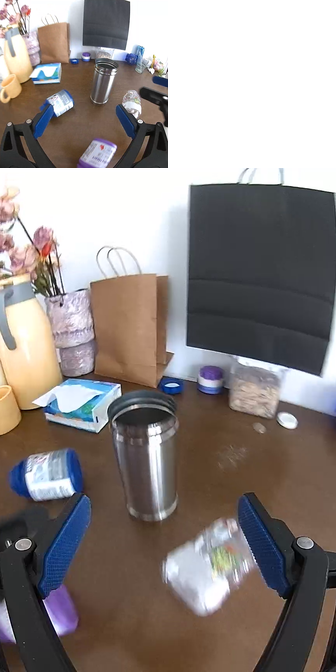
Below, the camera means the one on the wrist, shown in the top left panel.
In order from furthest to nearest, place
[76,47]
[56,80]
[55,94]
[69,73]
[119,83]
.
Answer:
1. [76,47]
2. [69,73]
3. [119,83]
4. [56,80]
5. [55,94]

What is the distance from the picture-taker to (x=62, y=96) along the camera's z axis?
218mm

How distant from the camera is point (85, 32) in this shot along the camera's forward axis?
342 mm

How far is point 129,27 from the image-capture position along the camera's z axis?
388mm

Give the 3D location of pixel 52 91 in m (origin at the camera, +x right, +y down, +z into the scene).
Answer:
(-0.131, 0.031, 0.311)

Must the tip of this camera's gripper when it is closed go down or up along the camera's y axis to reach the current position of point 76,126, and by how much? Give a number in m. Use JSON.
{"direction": "down", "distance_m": 0.093}

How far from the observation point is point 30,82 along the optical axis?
344 mm

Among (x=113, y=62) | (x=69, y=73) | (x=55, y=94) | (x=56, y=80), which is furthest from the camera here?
(x=69, y=73)

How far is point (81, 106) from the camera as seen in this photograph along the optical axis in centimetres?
26.6

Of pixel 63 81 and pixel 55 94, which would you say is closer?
pixel 55 94

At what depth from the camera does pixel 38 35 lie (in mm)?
387

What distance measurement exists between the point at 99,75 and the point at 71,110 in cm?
14.5

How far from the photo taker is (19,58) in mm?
268

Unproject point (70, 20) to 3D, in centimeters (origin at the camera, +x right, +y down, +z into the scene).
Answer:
(-8.5, -39.4, 37.2)

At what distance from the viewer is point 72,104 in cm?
23.1

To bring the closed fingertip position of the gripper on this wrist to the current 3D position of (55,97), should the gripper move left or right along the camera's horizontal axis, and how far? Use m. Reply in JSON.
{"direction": "left", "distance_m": 0.081}

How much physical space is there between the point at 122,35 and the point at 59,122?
0.49 meters

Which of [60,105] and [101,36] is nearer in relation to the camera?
[60,105]

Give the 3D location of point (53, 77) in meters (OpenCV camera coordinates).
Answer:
(-0.131, -0.025, 0.322)

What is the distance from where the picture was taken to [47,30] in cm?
36.6

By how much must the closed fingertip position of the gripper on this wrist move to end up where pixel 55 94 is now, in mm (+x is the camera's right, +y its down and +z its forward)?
(-83, 0, 90)

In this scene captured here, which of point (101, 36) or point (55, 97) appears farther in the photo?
point (101, 36)

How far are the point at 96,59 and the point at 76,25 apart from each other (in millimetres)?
365

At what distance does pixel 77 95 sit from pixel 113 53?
0.44 meters

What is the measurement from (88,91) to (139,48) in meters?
0.52

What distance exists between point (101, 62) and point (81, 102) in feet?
0.51

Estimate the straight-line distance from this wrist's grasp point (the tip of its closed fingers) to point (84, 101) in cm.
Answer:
15.5
